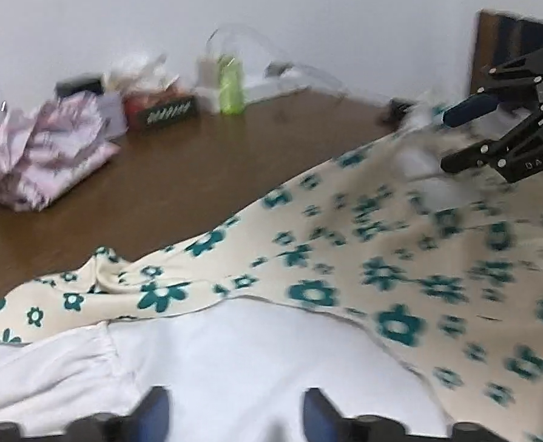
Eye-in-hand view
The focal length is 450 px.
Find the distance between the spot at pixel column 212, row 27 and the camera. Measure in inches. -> ~28.6 inches
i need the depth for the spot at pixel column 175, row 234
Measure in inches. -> ~14.4 inches
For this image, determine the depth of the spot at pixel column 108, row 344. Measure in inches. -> ~9.1 inches
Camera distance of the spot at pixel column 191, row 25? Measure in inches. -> ~27.5 inches
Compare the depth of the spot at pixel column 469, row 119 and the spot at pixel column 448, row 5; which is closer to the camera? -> the spot at pixel column 469, row 119
